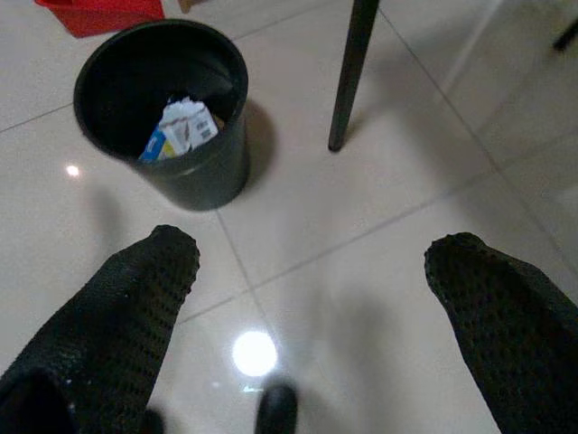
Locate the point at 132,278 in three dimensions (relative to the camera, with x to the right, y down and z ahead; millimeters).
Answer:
(-30, 13, 71)

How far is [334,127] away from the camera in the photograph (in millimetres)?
697

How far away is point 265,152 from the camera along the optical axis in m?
0.76

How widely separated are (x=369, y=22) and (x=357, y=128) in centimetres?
32.7

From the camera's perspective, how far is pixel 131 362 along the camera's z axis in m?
0.07

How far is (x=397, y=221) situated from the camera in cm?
71.4

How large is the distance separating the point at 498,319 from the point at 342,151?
706mm

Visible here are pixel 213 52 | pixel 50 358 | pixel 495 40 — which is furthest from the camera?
pixel 495 40

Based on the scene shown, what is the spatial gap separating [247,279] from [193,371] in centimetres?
18.2

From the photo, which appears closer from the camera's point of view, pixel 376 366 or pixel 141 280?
pixel 141 280

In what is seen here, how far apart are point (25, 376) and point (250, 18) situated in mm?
958

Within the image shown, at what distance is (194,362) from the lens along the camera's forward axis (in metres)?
0.65

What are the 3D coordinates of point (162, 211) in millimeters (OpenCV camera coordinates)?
(-251, -3, 725)

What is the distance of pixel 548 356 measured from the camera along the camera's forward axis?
62mm

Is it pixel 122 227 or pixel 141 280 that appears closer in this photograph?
pixel 141 280

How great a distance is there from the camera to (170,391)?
63.1 centimetres

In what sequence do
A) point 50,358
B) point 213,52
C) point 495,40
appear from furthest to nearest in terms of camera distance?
point 495,40, point 213,52, point 50,358

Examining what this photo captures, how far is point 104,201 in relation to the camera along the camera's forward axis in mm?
731

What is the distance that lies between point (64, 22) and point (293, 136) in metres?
0.59

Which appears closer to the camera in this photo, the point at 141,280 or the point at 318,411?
the point at 141,280

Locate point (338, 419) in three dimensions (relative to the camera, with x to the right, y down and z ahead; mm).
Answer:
(84, 349, 615)

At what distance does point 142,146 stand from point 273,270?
347 millimetres

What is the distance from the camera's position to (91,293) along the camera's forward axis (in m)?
0.07
